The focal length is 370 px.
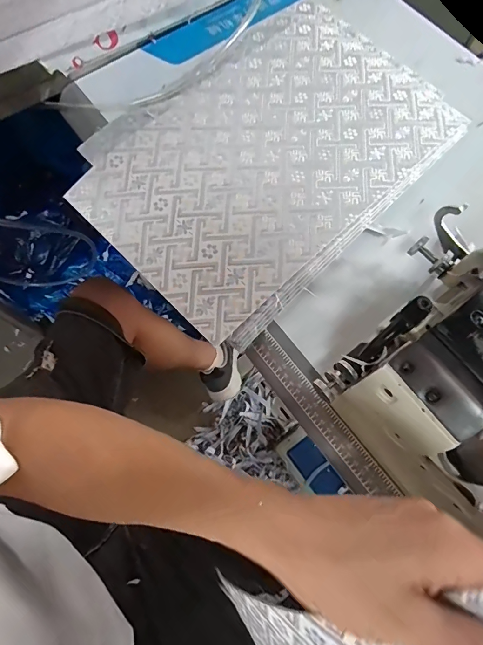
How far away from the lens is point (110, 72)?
1.749 ft

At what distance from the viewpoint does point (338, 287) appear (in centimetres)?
41.0

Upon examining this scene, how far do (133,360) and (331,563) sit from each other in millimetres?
508

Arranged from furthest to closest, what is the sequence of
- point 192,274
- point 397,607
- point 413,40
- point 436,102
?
point 413,40, point 436,102, point 192,274, point 397,607

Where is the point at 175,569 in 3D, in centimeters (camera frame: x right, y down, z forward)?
(-8.1, 30.1, 44.7)

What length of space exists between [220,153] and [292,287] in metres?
0.19

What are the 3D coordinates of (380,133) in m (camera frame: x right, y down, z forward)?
(0.169, -0.230, 0.446)

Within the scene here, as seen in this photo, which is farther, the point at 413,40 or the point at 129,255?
the point at 413,40

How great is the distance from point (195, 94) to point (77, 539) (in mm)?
564

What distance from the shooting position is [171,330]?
0.79 m

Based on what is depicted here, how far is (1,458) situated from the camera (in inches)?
9.43

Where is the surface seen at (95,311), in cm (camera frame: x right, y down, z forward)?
(-23.3, -1.8, 59.0)

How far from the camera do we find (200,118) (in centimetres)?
46.0

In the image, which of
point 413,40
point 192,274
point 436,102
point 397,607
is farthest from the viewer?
point 413,40

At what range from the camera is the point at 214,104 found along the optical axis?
47.0 centimetres

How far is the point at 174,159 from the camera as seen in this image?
1.455ft

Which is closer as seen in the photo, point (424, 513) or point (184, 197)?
point (424, 513)

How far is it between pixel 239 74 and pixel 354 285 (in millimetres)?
319

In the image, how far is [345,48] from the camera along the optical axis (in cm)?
49.1

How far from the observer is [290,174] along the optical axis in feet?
1.42

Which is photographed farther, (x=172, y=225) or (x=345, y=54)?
(x=345, y=54)

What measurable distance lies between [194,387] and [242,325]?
722 mm

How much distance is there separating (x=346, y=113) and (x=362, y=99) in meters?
0.03
